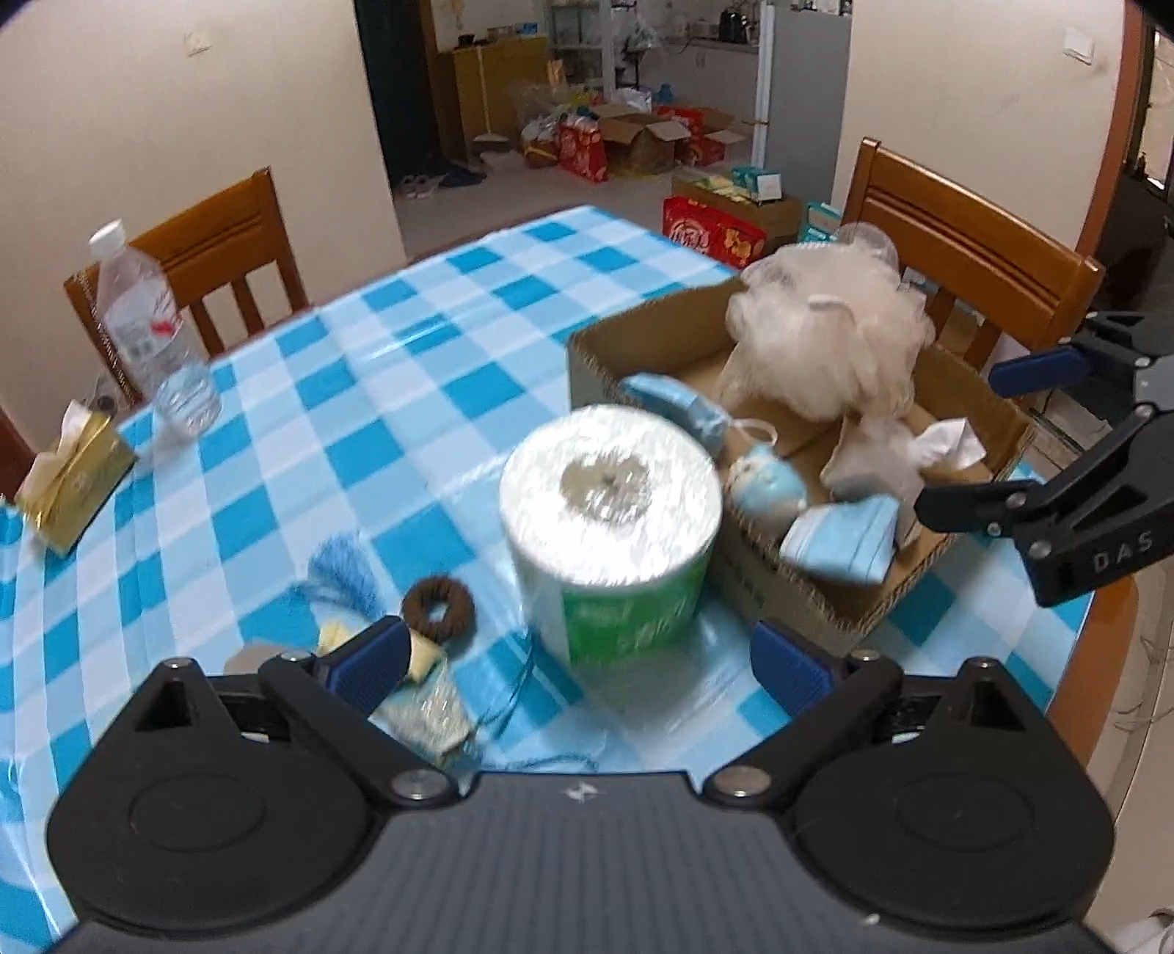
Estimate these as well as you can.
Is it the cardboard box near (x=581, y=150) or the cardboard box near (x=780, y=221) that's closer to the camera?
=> the cardboard box near (x=780, y=221)
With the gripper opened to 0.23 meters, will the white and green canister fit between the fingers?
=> yes
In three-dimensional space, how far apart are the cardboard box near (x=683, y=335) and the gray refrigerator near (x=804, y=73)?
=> 2.041 meters
